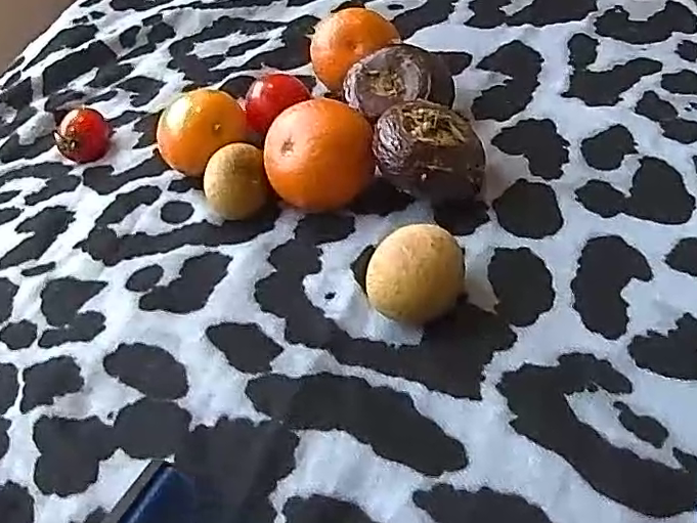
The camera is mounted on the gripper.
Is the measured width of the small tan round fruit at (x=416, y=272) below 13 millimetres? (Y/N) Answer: N.
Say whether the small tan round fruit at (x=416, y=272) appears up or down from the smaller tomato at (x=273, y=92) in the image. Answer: Down.
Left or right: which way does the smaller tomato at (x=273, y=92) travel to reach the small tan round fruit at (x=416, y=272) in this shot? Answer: Right.
